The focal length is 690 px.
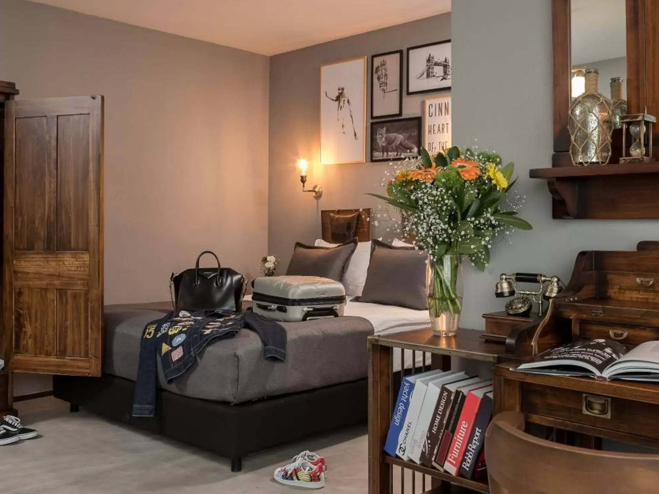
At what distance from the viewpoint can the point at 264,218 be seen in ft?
20.8

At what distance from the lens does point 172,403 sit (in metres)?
3.50

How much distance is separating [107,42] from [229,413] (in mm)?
3304

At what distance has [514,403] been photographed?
1747 mm

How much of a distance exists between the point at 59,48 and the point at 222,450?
10.7ft

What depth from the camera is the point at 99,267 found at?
395 cm

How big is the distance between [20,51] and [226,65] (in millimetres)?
1752

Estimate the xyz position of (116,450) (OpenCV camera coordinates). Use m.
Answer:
(-1.11, 1.06, 3.61)

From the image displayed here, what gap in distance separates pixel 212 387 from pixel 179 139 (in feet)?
9.54

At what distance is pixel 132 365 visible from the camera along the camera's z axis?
3.79 m

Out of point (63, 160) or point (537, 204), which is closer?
point (537, 204)

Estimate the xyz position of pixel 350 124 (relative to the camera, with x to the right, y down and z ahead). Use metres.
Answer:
(0.17, -1.00, 5.66)

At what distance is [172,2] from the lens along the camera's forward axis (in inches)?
191

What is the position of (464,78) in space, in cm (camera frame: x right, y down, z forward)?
(48, -60, 246)

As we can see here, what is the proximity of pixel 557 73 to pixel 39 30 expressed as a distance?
398 cm

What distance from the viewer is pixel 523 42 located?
2.29 meters

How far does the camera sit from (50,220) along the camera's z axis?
13.3 feet

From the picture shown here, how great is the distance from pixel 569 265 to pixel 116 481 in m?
2.22

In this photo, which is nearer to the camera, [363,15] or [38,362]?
[38,362]

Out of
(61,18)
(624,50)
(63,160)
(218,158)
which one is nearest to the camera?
(624,50)

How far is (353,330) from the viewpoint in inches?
149

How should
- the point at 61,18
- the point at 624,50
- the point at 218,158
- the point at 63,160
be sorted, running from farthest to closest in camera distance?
the point at 218,158, the point at 61,18, the point at 63,160, the point at 624,50

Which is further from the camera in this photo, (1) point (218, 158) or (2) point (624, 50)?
(1) point (218, 158)
